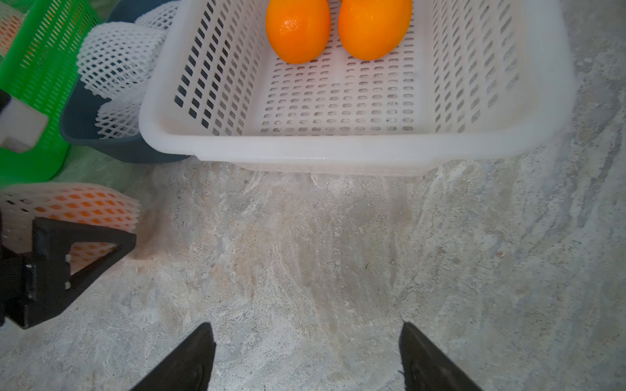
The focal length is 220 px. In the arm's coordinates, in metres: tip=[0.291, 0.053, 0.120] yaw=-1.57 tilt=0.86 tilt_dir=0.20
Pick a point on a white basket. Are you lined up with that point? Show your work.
White basket: pixel (470, 93)
Going straight down, the gripper lands at: (331, 316)
Error right in the picture: about 0.117 m
Error up in the picture: about 0.149 m
Picture right, in the arm's axes = (cos(yaw), sin(yaw)) = (cos(-1.57), sin(-1.57)) = (0.001, -1.000)
Picture up, in the arm's axes = (-sin(yaw), cos(yaw)) = (1.000, 0.001)
Move = error right * picture right + error up * picture up = 0.117 * (0.001, -1.000) + 0.149 * (1.000, 0.001) = (0.149, -0.117) m
Goal = tip + move = (0.291, 0.053) + (0.149, -0.117) = (0.440, -0.064) m
Distance to move = sqrt(0.149^2 + (-0.117)^2) = 0.189 m
Lined up (within 0.02 m)? 0.189 >= 0.02, so no
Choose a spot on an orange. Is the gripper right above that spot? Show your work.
Orange: pixel (296, 19)
Going straight down, the gripper lands at: (331, 316)
Error right in the picture: about -0.020 m
Error up in the picture: about 0.271 m
Picture right, in the arm's axes = (cos(yaw), sin(yaw)) = (cos(-1.57), sin(-1.57)) = (0.001, -1.000)
Picture up, in the arm's axes = (-sin(yaw), cos(yaw)) = (1.000, 0.001)
Move = error right * picture right + error up * picture up = -0.020 * (0.001, -1.000) + 0.271 * (1.000, 0.001) = (0.271, 0.020) m
Goal = tip + move = (0.291, 0.053) + (0.271, 0.020) = (0.562, 0.073) m
Distance to move = sqrt(0.271^2 + 0.020^2) = 0.272 m
Lined up (within 0.02 m)? 0.272 >= 0.02, so no
